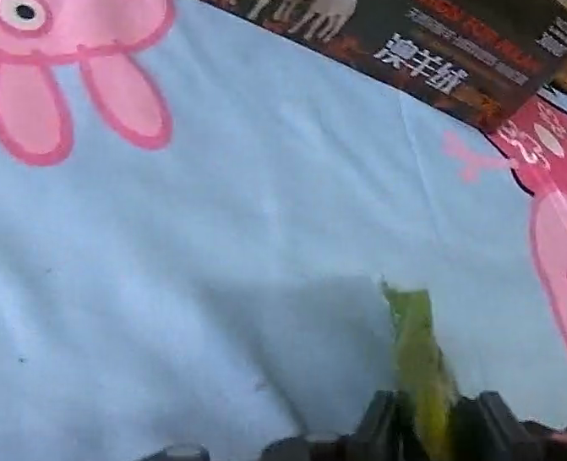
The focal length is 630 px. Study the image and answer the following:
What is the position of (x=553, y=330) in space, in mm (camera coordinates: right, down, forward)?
(115, 43, 251)

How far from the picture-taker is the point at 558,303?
26.6 centimetres

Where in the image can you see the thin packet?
(432,397)

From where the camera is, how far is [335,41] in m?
0.27

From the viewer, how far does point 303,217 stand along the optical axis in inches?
8.08

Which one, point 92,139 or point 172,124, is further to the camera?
point 172,124

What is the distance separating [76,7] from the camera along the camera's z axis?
7.87 inches

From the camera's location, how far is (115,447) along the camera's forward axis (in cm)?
12.8

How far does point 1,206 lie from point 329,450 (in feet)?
0.32

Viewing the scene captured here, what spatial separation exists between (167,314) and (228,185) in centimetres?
5.3

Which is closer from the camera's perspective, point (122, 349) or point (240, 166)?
point (122, 349)

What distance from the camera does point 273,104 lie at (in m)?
0.23

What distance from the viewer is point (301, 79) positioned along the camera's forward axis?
252 mm

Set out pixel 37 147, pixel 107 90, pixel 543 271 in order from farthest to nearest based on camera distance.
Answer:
pixel 543 271, pixel 107 90, pixel 37 147

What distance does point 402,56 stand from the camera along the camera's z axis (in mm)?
283

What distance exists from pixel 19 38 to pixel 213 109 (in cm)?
7.1

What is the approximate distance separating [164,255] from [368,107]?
138 mm

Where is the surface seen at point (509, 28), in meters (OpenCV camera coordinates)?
(0.103, -0.097, 0.274)
